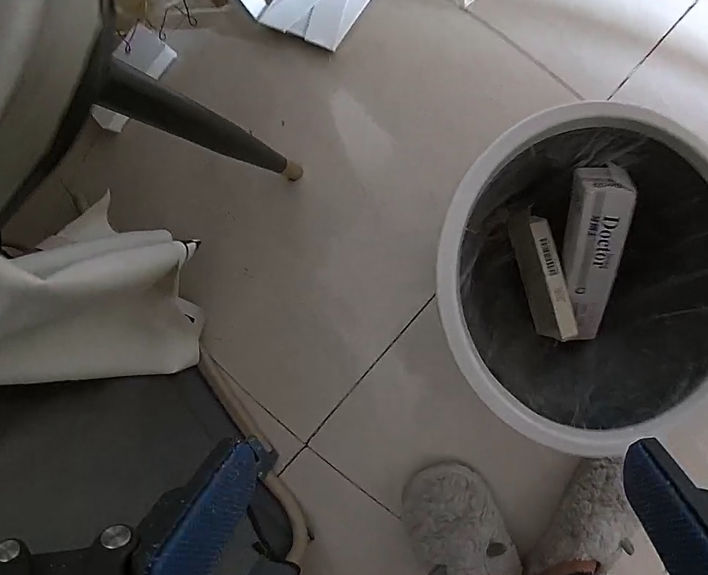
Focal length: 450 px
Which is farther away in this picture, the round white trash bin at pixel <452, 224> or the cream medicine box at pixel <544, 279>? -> cream medicine box
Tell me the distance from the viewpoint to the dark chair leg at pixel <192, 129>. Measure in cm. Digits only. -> 31.9
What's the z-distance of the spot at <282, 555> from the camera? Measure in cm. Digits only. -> 50.4
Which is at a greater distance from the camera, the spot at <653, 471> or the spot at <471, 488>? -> spot at <471, 488>
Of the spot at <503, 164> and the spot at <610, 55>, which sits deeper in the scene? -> spot at <610, 55>
